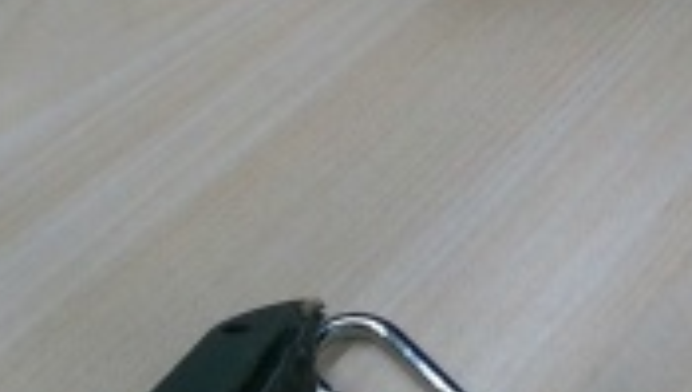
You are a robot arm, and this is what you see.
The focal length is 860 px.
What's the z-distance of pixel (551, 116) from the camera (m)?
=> About 0.194 metres
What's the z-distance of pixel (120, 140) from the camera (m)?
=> About 0.208 metres
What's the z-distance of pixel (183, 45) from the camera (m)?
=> About 0.223 metres
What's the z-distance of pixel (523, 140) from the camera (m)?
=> About 0.191 metres
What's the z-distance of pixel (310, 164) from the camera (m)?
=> About 0.196 metres
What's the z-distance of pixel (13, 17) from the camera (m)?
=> About 0.237 metres
